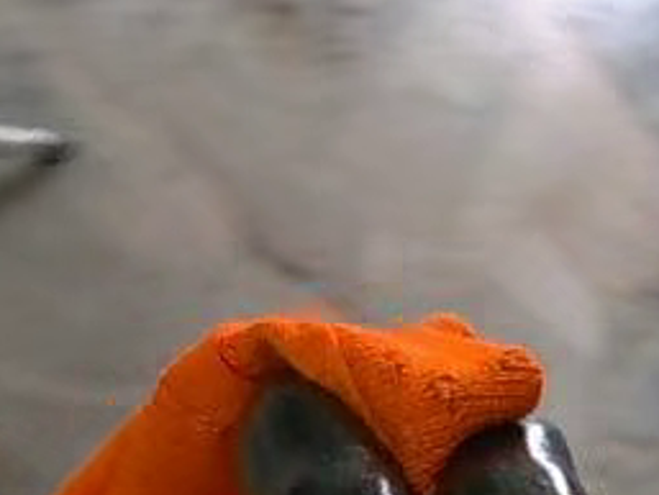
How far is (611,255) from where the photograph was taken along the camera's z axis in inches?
40.43

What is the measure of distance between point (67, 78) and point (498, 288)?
0.43 metres

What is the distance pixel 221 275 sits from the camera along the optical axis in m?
0.89

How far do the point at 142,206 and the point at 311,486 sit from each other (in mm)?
852

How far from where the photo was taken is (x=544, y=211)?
103.3 centimetres

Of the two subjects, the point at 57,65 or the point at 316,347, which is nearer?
the point at 316,347

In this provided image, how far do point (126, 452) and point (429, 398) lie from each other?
0.04 metres

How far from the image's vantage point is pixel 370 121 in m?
1.03

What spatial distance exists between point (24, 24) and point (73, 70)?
0.06 m

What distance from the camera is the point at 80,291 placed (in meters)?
0.85

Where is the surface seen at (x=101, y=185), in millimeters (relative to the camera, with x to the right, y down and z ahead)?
(-196, -51, 903)

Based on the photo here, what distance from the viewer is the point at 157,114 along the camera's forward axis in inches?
37.62

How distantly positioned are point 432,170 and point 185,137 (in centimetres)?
23.9

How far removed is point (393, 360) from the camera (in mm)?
81

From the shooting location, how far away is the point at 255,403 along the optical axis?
8.9 centimetres

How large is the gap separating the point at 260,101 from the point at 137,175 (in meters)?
0.15

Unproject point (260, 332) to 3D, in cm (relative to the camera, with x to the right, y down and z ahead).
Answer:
(-0.6, 0.8, 9.7)

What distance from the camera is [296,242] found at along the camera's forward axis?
925 millimetres

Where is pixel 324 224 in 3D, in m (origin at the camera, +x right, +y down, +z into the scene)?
(-0.005, -0.019, 0.943)
